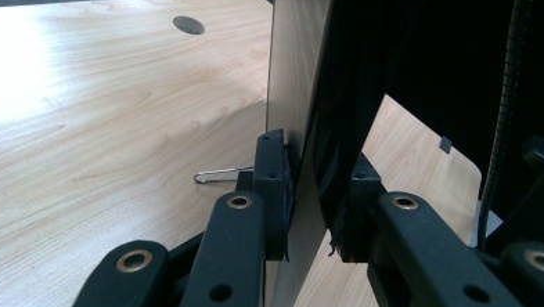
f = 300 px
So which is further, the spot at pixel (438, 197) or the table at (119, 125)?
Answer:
The spot at pixel (438, 197).
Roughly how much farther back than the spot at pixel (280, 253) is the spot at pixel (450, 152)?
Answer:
About 0.452 m.
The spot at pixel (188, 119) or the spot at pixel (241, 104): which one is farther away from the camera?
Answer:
The spot at pixel (241, 104).
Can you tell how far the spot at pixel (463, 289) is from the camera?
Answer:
About 0.050 m.
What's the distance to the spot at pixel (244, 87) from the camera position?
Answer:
About 0.423 m.
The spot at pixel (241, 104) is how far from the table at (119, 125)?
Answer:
About 0.152 m.
